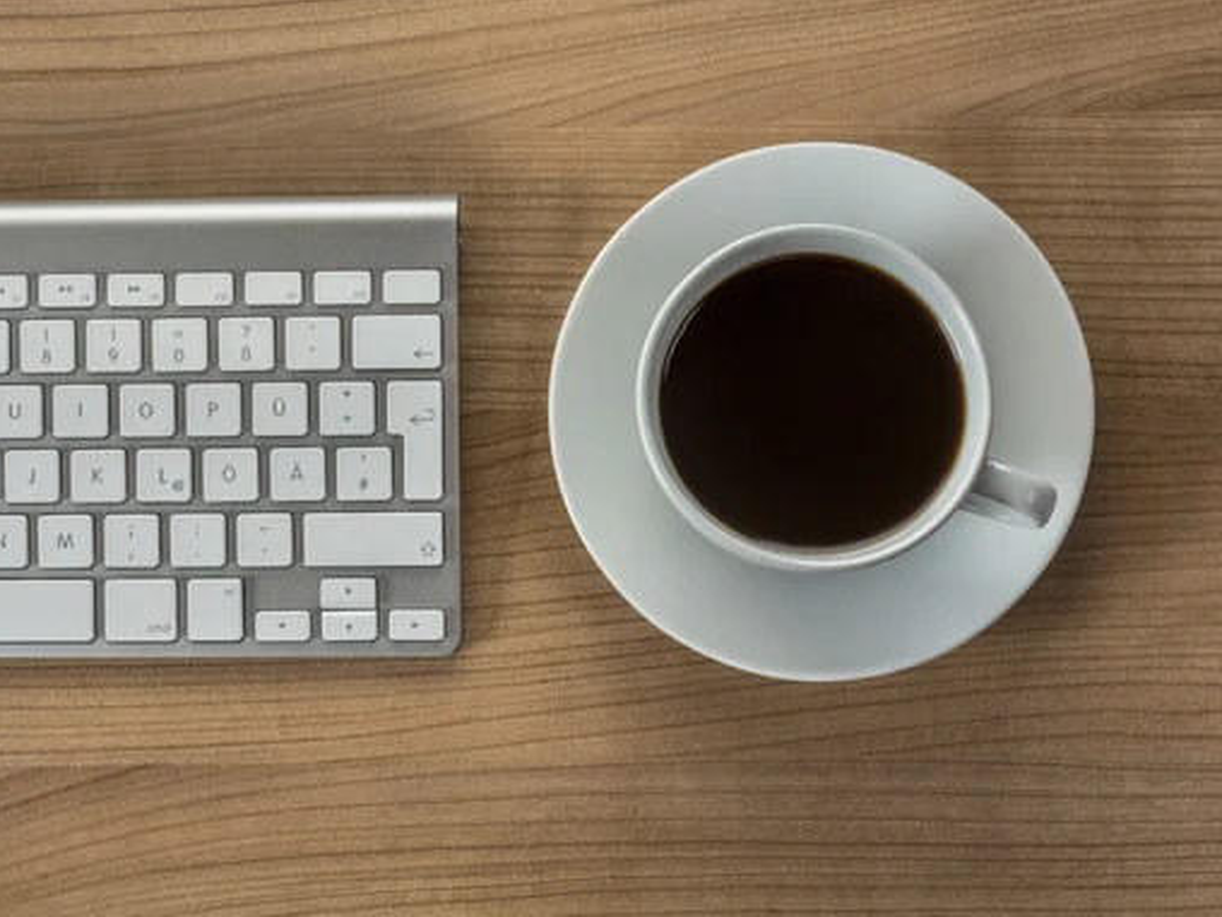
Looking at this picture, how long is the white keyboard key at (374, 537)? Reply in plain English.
It measures roughly 40 mm.
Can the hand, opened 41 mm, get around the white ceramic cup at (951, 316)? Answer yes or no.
No
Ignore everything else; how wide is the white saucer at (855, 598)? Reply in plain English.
Around 151 mm across.
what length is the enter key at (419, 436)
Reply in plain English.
Looks like 34 mm.
